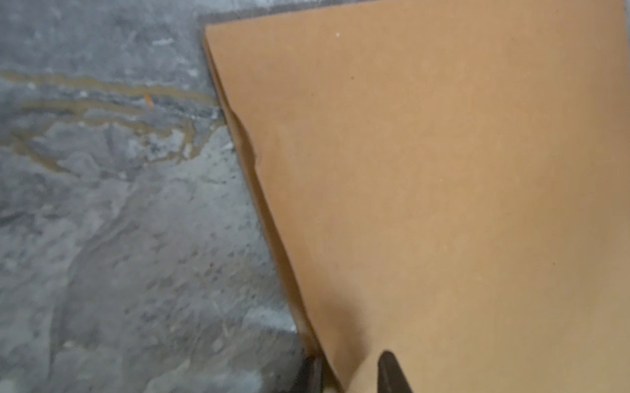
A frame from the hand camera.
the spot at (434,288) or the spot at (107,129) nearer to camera spot at (107,129)
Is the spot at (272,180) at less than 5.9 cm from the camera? nope
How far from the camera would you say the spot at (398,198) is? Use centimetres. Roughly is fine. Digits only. 10
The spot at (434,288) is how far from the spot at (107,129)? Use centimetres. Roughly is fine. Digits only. 10
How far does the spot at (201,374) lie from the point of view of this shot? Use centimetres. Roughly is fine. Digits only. 9
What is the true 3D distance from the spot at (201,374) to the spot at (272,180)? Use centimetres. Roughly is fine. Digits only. 5
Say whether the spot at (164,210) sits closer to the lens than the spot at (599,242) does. yep
